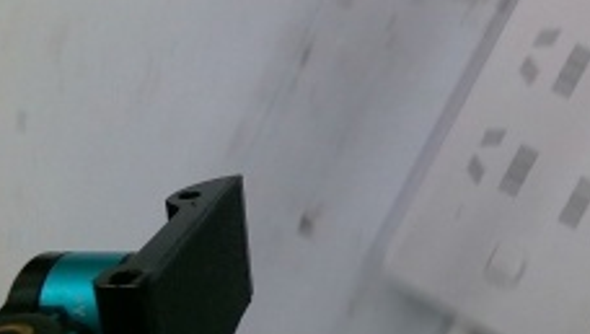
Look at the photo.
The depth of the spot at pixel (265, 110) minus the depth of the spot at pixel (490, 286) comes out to 6.4 cm.
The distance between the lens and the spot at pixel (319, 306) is 25.2 cm.
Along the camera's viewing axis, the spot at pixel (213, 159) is 27.2 cm out.
